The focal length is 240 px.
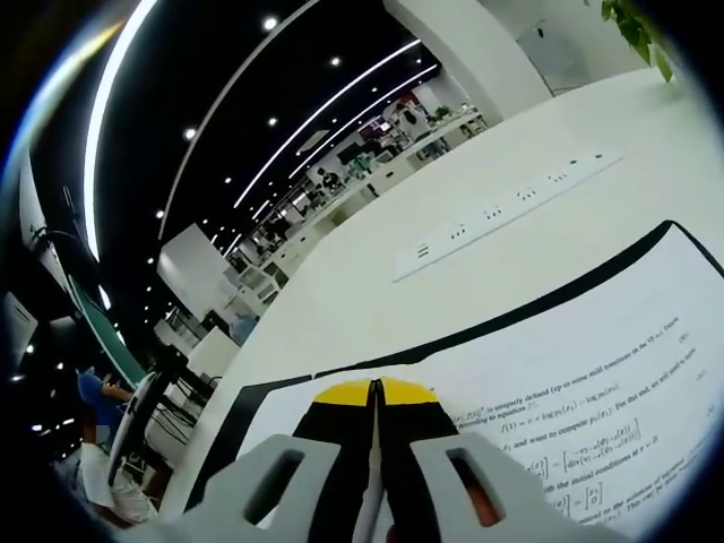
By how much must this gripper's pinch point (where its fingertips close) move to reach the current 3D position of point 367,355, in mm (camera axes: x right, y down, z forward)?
(-7, -1, 53)

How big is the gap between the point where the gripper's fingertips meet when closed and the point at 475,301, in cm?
8.2

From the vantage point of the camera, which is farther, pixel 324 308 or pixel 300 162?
pixel 300 162

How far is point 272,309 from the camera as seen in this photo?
22.50 inches

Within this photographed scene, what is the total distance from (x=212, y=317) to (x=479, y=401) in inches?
184.53

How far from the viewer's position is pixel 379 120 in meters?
4.16

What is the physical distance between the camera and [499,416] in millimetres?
76

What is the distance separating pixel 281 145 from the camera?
4.36m

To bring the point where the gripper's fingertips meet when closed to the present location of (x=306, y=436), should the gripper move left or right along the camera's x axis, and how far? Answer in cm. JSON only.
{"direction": "left", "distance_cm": 2.4}

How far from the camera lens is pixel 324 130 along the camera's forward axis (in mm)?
5169

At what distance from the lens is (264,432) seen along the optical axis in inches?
6.78

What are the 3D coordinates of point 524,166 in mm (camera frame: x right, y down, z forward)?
(200, -143, 240)

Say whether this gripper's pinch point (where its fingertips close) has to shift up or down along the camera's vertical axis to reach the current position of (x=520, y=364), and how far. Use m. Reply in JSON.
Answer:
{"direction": "up", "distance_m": 0.023}

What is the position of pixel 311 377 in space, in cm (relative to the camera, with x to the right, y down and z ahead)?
(-5.5, 9.3, 20.4)

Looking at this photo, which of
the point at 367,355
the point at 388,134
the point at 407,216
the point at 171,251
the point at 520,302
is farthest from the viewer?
the point at 388,134

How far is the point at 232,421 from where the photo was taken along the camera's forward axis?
23.1 centimetres

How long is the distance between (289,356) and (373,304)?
0.13 metres

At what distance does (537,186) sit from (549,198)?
37 mm

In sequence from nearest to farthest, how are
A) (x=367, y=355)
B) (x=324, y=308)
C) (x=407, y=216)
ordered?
(x=367, y=355), (x=324, y=308), (x=407, y=216)

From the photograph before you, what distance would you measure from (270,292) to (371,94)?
557.4cm

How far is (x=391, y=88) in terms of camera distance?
4.91 metres

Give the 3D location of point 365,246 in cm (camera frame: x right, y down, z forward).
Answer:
(-0.8, -5.5, 42.5)

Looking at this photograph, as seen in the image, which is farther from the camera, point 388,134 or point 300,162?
point 300,162

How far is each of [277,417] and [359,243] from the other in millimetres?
357

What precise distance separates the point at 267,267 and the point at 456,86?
6.76 metres

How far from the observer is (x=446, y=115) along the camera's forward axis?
419.5cm

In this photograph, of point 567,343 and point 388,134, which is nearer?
point 567,343
